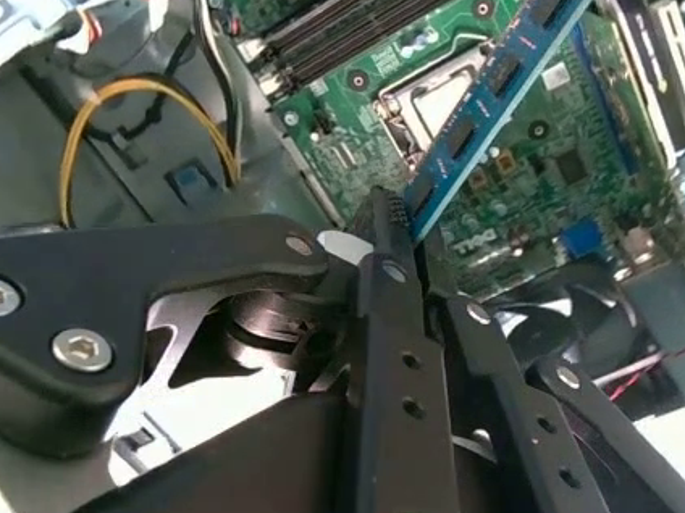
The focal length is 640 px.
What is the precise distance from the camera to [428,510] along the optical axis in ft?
0.230

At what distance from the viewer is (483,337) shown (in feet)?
0.393

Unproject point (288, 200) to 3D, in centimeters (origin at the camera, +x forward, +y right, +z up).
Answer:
(34.3, -2.9, 3.0)

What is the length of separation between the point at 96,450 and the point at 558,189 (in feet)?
1.140

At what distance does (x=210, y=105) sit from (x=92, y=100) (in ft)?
0.238

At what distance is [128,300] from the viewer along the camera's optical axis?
0.085 m

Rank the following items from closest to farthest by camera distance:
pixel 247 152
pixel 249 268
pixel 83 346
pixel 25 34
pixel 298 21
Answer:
pixel 83 346 → pixel 249 268 → pixel 25 34 → pixel 298 21 → pixel 247 152

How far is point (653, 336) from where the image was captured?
0.272m

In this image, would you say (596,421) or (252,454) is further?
(596,421)

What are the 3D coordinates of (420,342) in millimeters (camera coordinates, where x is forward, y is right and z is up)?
(103, 13, -14)

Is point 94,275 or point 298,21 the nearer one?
point 94,275

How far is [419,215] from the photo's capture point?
16.0 cm

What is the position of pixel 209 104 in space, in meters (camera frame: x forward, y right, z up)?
(0.369, -0.076, 0.087)

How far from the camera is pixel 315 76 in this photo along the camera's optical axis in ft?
1.148

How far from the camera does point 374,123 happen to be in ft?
1.198

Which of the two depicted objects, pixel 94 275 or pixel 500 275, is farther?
pixel 500 275

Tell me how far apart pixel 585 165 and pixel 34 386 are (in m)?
0.356

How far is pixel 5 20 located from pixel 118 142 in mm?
176

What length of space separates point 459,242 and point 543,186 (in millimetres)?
60

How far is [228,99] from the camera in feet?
1.168

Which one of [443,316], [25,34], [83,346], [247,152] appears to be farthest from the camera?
[247,152]

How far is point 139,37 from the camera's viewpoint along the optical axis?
359 mm

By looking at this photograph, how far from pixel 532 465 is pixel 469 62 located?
0.292 meters
